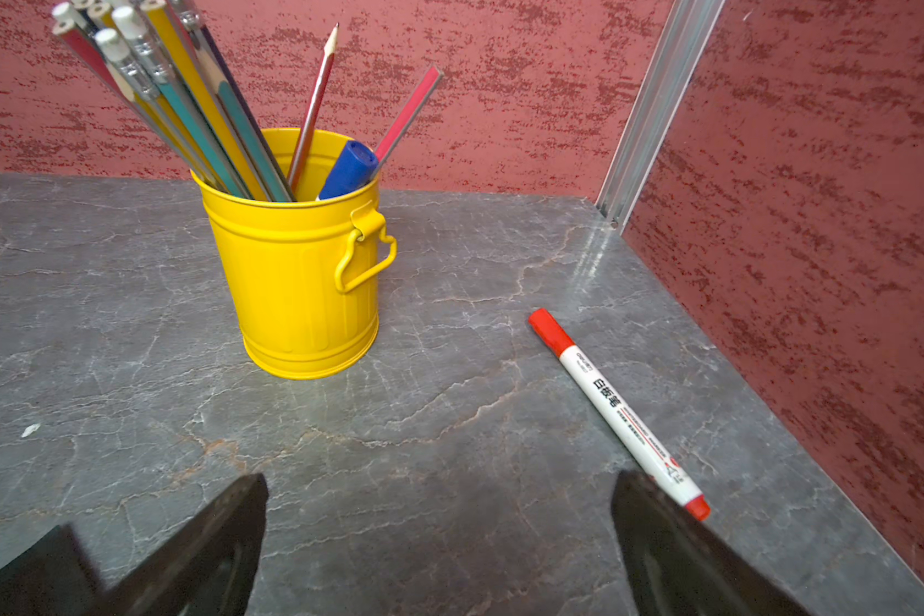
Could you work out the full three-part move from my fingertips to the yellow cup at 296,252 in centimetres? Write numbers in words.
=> left seven centimetres, up two centimetres and forward ten centimetres
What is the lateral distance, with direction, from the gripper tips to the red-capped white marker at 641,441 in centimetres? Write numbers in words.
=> right twelve centimetres
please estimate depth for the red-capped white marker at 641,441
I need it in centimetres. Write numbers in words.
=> twenty-one centimetres
